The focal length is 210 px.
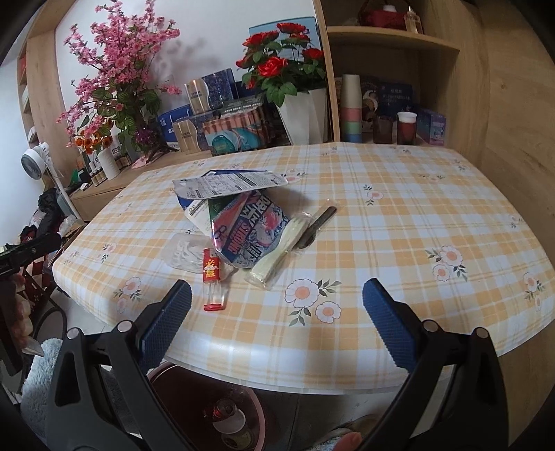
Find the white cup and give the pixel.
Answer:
[229,425]

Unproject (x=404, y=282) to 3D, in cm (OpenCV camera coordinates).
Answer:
(14.9, 7.0, 21.3)

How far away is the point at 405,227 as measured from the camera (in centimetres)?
28.0

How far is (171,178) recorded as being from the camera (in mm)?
605

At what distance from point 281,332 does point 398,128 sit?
0.665m

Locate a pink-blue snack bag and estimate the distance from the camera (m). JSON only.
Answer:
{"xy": [250, 227], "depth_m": 0.287}

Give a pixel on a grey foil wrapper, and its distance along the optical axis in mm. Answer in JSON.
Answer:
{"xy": [225, 184], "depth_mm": 309}

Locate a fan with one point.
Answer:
(35, 161)

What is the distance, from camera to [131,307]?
24.2 cm

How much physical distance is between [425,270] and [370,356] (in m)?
0.131

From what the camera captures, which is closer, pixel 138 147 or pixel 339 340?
pixel 339 340

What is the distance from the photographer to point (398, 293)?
0.203m

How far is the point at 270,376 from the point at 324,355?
0.057 metres

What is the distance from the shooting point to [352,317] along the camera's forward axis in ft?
0.643

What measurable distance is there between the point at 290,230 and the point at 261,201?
6.2cm

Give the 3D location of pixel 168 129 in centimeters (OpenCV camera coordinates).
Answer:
(-58.0, -49.1, 94.6)

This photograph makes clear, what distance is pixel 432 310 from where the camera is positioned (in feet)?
0.573

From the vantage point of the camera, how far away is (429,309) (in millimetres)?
177

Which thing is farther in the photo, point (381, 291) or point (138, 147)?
point (138, 147)

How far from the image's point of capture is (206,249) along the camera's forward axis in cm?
27.5

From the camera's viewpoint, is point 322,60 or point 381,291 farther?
point 322,60

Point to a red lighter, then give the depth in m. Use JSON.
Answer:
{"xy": [212, 278], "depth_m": 0.247}
